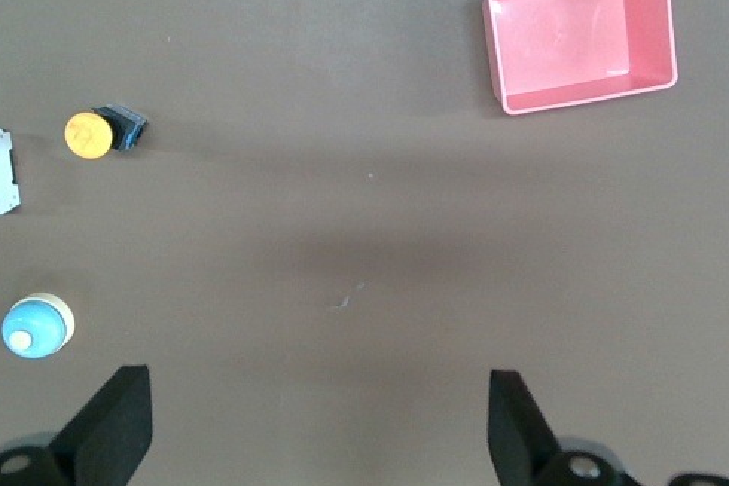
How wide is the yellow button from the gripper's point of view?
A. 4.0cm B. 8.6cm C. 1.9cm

A

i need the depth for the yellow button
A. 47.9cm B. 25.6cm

A

